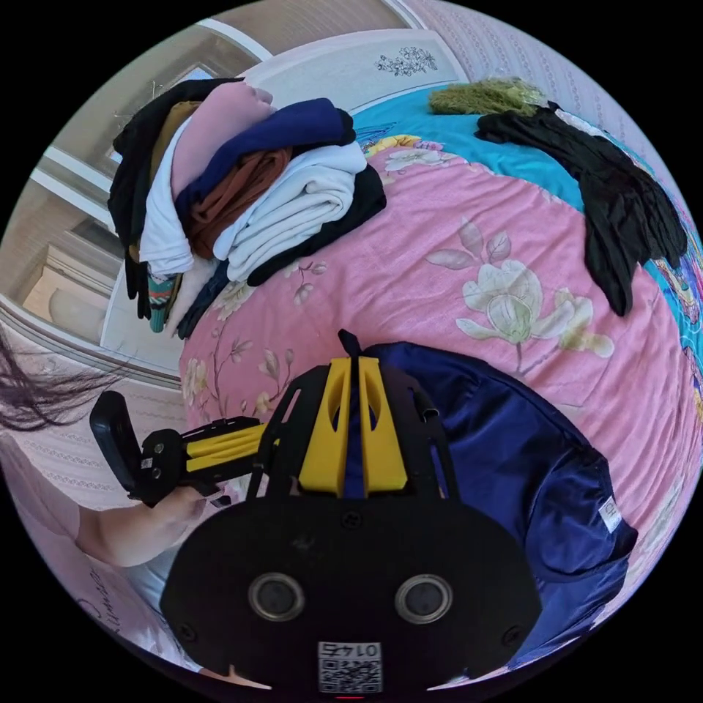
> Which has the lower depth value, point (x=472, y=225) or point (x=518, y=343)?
I'd say point (x=518, y=343).
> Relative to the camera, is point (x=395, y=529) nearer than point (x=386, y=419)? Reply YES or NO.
YES
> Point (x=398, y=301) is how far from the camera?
About 21.9 cm.
